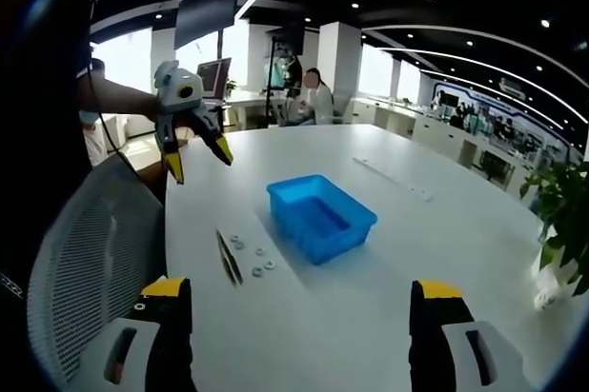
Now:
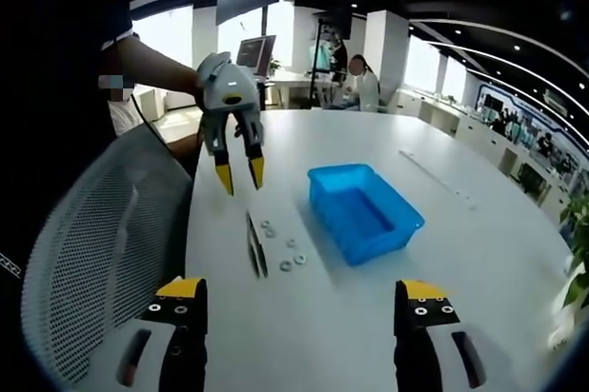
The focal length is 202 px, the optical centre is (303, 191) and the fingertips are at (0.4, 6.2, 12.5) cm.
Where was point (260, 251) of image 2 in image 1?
[233, 262]
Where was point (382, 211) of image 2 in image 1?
[339, 214]
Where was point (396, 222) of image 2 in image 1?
[352, 221]
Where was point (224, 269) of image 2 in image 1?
[203, 279]
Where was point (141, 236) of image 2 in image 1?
[125, 259]
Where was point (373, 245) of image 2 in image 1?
[333, 245]
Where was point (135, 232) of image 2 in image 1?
[120, 256]
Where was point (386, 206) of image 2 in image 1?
[341, 209]
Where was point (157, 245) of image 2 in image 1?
[140, 267]
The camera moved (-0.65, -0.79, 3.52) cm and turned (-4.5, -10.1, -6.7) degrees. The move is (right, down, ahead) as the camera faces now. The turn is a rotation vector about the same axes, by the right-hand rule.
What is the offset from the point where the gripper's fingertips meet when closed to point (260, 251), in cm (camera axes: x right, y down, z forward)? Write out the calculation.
Match in image 1: (233, 262)
Lens distortion: too large to triangulate
Depth ≈ 25.2 cm
Right of the camera ≈ -5.6 cm
Down from the camera ≈ 7.8 cm
Offset = (right, down, depth) - fingertips = (-5.6, 7.8, 25.2) - (0.4, 6.2, 12.5) = (-6.0, 1.6, 12.7) cm
If I closed now, would that point be between the fingertips? no
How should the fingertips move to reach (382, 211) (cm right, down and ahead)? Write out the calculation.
Match in image 1: (339, 214)
Lens distortion: small
With the camera's turn undone = (339, 214) rotated by (4.5, 10.1, 6.7) degrees = (375, 205)
Disparity in x = 375 - 382 = -7 px, too small to triangulate
Depth ≈ 32.2 cm
Right of the camera ≈ 13.3 cm
Down from the camera ≈ 3.4 cm
Offset = (right, down, depth) - fingertips = (13.3, 3.4, 32.2) - (0.4, 6.2, 12.5) = (12.9, -2.8, 19.7) cm
If I closed now, would that point be between the fingertips? no
